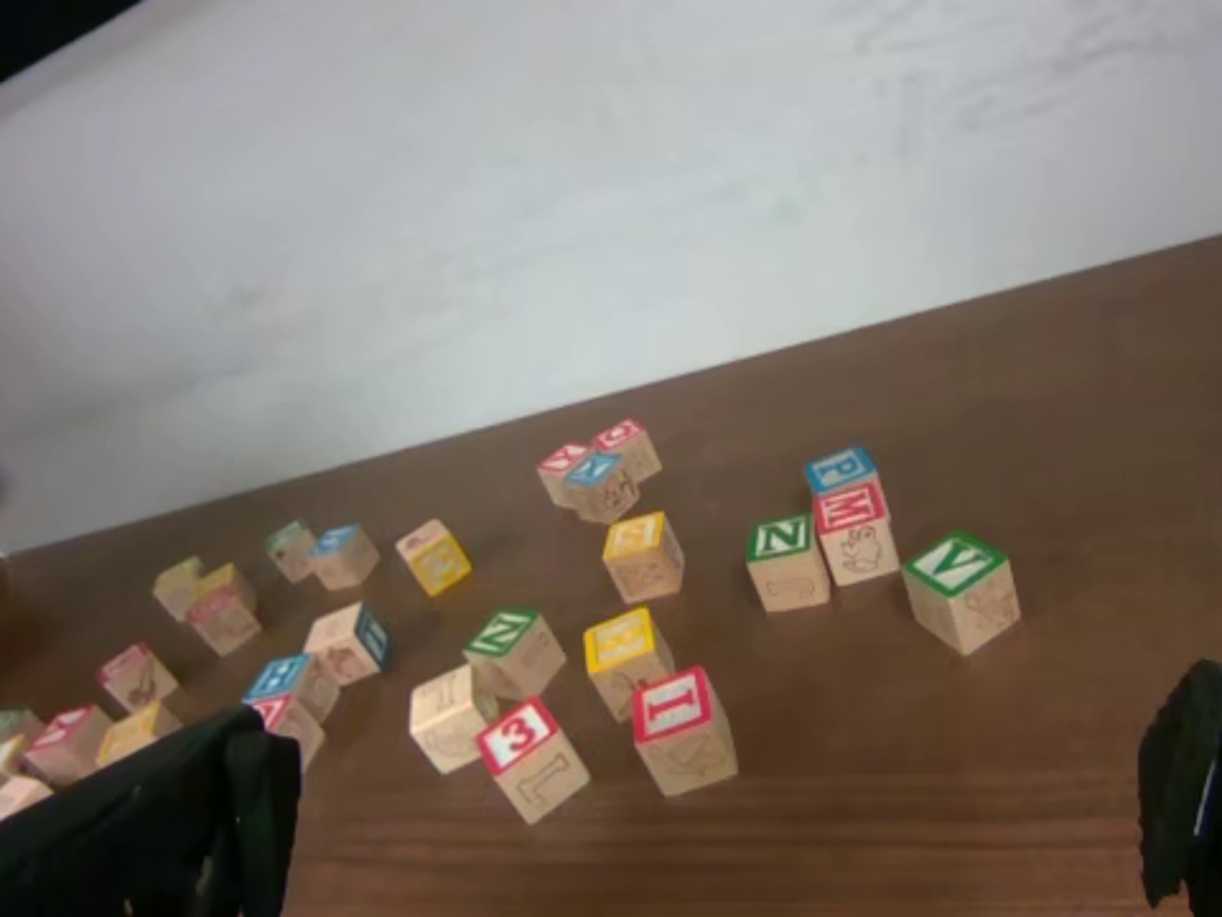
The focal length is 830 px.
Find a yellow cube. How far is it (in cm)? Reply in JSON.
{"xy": [434, 551], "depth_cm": 50.1}
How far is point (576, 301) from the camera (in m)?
0.643
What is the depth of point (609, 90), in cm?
55.4
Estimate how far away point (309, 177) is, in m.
0.629
